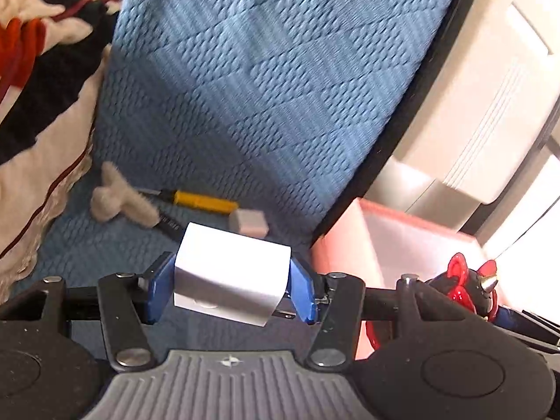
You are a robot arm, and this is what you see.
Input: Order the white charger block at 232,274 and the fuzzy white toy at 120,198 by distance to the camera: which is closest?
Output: white charger block
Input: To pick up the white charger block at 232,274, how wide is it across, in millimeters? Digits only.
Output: 47
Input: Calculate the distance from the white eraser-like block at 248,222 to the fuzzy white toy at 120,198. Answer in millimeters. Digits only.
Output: 174
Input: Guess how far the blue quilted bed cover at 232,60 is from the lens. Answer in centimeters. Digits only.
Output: 36.0
